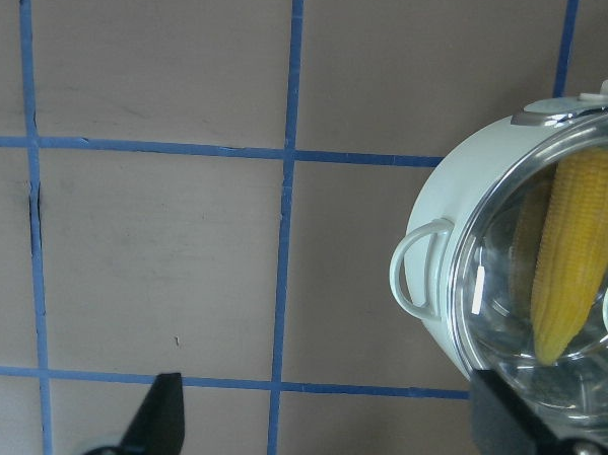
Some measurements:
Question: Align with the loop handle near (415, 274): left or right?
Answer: Right

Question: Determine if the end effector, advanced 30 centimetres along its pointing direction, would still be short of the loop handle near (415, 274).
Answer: No

